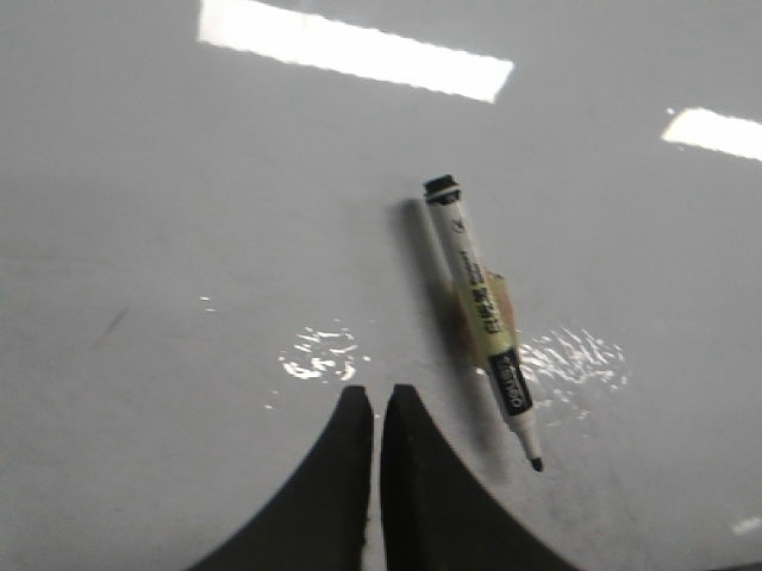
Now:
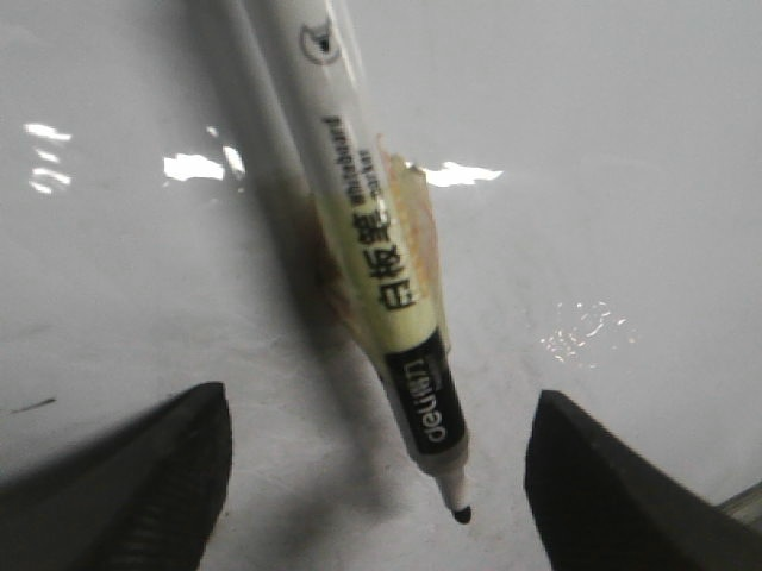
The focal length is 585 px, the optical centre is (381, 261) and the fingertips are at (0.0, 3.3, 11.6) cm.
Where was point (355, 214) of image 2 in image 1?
[472, 289]
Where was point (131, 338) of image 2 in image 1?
[377, 349]
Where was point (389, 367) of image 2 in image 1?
[490, 364]
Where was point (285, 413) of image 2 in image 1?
[440, 401]
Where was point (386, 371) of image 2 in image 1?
[489, 367]
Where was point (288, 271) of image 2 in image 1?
[442, 326]
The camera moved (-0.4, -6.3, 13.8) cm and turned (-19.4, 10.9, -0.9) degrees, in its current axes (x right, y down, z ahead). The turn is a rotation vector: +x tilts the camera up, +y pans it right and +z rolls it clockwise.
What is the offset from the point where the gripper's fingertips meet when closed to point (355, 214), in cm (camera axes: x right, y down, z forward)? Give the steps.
Match in image 1: (472, 289)
Lens distortion: small
Corrected for the turn = (472, 289) rotated by (19.4, -10.9, 0.9) degrees = (361, 87)
Parallax in y = 87 - 214 = -127 px
Pixels from centre = 87 - 261 = -174 px
Depth = (focal length × move down - pixels from centre × move ahead) / parallax = (585 × (-6.3) - (-174) × 13.8) / (-127) = (-3685.5 - (-2401.2)) / (-127) = -1284.3 / (-127) = 10.1 cm
Right of the camera = (x - centre x) × depth / focal length = (355 - 381) × 10.1 / 585 = -0.4 cm
Down from the camera = (y - centre y) × depth / focal length = (214 - 261) × 10.1 / 585 = -0.8 cm
Offset = (right, down, depth) - fingertips = (-0.4, -0.8, 10.1) - (0.0, 3.3, 11.6) = (-0.4, -4.1, -1.5) cm
Would closing now pinch that exact spot? no
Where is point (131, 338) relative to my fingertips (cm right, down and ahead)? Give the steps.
Match in image 1: (377, 349)
Lens distortion: small
Corrected for the turn = (377, 349) rotated by (19.4, -10.9, 0.9) degrees = (263, 147)
Parallax in y = 147 - 338 = -191 px
Pixels from centre = 147 - 261 = -114 px
Depth = (focal length × move down - pixels from centre × move ahead) / parallax = (585 × (-6.3) - (-114) × 13.8) / (-191) = (-3685.5 - (-1573.2)) / (-191) = -2112.3 / (-191) = 11.1 cm
Right of the camera = (x - centre x) × depth / focal length = (131 - 381) × 11.1 / 585 = -4.7 cm
Down from the camera = (y - centre y) × depth / focal length = (338 - 261) × 11.1 / 585 = 1.5 cm
Offset = (right, down, depth) - fingertips = (-4.7, 1.5, 11.1) - (0.0, 3.3, 11.6) = (-4.7, -1.8, -0.5) cm
Would closing now pinch that exact spot? maybe
